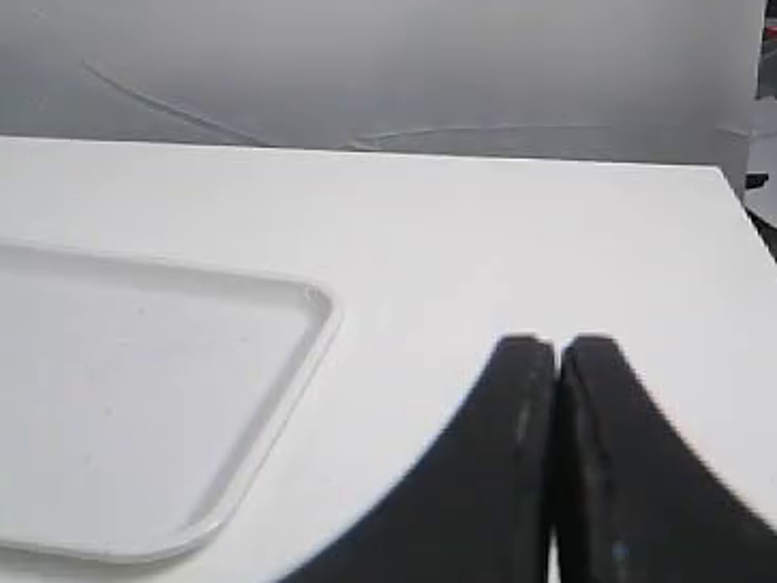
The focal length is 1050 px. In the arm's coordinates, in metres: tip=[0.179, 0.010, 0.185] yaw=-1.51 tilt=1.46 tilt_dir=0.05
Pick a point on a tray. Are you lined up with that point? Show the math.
Tray: at (71, 406)
Spot straight below the gripper: below the image
Error right in the image ≈ -0.180 m
Error up in the image ≈ 0.269 m
Image right, in the arm's axes = (cos(yaw), sin(yaw)) = (cos(-1.51), sin(-1.51)) = (0.061, -0.998)
Image up, in the arm's axes = (-sin(yaw), cos(yaw)) = (0.998, 0.061)
Move = error right * image right + error up * image up = -0.180 * (0.061, -0.998) + 0.269 * (0.998, 0.061) = (0.257, 0.196) m
Target = tip + move = (0.179, 0.010) + (0.257, 0.196) = (0.436, 0.206) m
Length of the move = sqrt(0.257^2 + 0.196^2) = 0.323 m
Lined up (within 0.02 m)? 0.323 >= 0.02, so no
